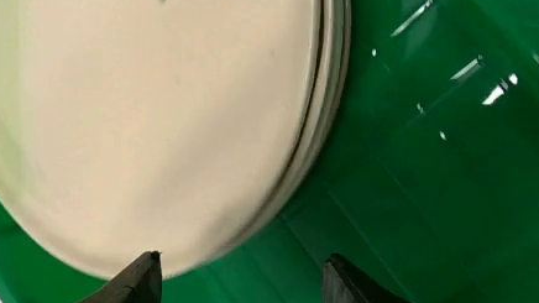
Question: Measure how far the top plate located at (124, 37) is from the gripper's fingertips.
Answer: 99 millimetres.

